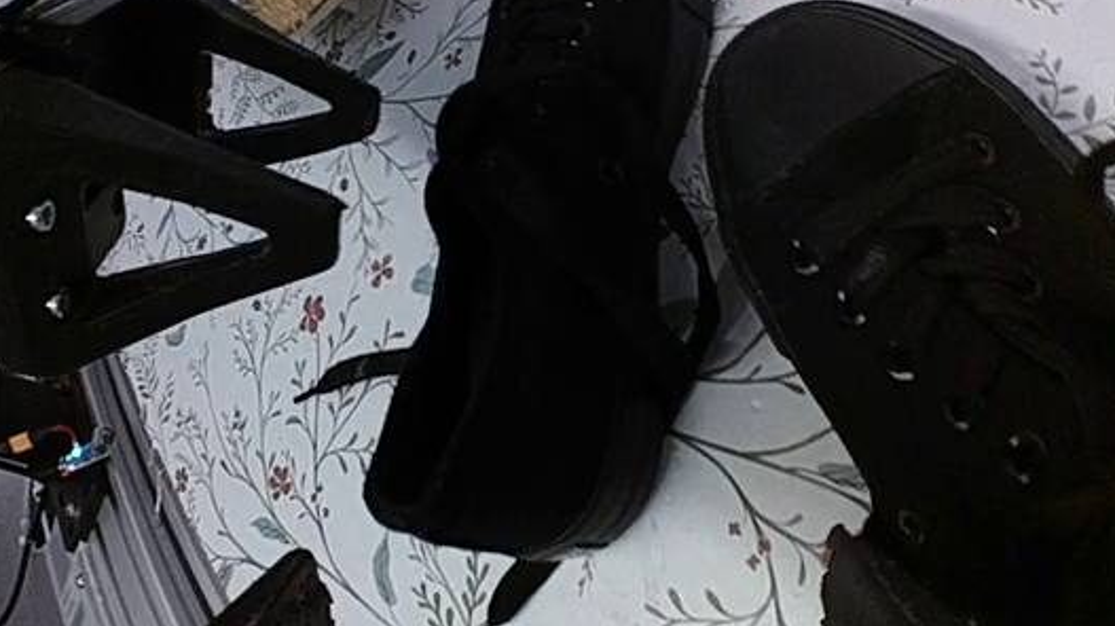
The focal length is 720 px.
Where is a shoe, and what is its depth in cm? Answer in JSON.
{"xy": [544, 385], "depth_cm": 16.3}
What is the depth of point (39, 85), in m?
0.113
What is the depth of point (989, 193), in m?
0.133
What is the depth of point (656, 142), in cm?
21.4
